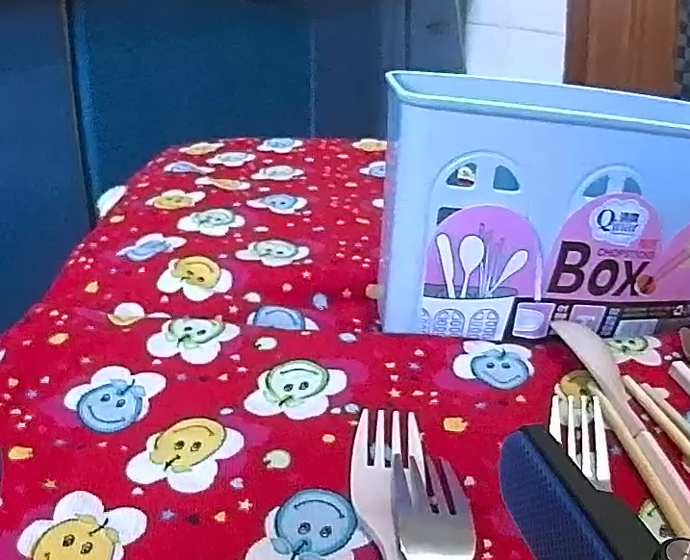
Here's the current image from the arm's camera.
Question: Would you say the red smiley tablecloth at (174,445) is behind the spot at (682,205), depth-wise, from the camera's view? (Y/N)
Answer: N

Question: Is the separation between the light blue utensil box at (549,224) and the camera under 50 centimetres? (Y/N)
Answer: Y

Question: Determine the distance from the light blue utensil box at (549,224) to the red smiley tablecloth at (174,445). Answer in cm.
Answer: approx. 17.5 centimetres

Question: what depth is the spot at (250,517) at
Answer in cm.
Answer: approx. 17.6 centimetres

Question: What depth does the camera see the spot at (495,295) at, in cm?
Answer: approx. 26.2 centimetres

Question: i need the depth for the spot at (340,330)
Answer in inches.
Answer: approx. 11.8 inches

